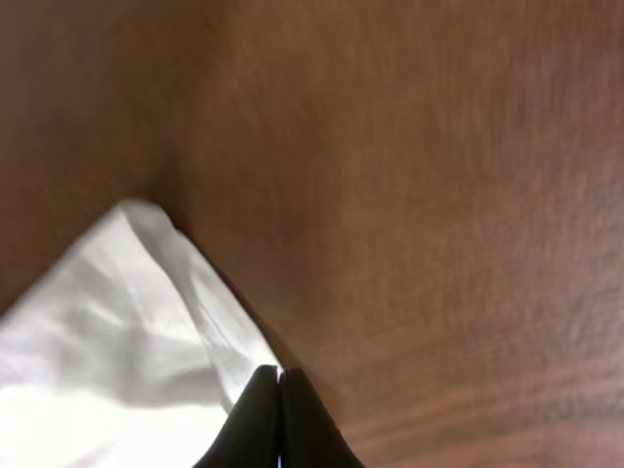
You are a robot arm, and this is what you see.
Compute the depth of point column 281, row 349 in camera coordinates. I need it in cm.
Approximately 13.9 centimeters.
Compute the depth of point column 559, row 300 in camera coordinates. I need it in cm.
Approximately 11.3 centimeters.
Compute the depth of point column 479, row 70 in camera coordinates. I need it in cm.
Approximately 11.0 centimeters.
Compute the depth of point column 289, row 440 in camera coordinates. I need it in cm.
Approximately 6.2 centimeters.
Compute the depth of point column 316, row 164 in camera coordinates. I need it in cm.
Approximately 12.6 centimeters.
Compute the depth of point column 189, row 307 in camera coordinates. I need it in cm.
Approximately 14.5 centimeters.
